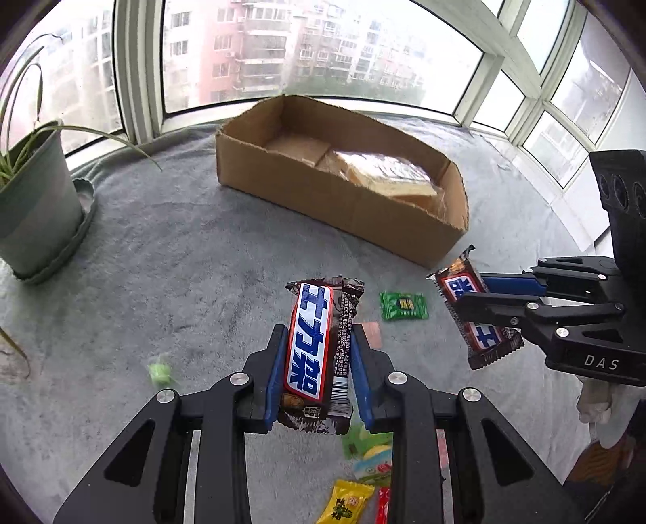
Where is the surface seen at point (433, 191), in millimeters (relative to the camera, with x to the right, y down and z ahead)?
(132, -89, 256)

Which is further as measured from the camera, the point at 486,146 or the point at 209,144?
the point at 486,146

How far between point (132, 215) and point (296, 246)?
178 millimetres

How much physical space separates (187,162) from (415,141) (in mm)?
299

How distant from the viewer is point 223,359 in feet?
0.51

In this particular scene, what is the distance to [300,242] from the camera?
0.737 ft

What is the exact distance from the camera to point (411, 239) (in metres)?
0.22

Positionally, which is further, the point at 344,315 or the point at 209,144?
the point at 209,144

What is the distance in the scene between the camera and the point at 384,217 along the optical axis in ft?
0.68

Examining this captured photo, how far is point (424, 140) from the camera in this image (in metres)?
0.45

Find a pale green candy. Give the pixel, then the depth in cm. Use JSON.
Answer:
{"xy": [160, 373], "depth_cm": 13.1}

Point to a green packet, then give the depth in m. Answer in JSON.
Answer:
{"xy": [404, 305], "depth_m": 0.205}

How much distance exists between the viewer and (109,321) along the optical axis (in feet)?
0.47

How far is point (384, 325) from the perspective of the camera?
0.644ft

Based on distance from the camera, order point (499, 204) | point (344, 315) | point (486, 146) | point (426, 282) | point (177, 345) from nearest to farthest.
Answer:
point (344, 315), point (177, 345), point (426, 282), point (499, 204), point (486, 146)

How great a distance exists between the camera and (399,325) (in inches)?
7.82

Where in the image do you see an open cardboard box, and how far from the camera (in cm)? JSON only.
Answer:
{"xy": [323, 194], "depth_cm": 20.9}

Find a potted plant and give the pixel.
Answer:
[36,202]

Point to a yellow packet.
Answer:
(345,502)

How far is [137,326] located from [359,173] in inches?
9.55

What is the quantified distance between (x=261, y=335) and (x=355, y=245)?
0.12 metres

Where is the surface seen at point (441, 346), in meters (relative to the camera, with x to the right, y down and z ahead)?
(0.110, 0.070, 0.195)
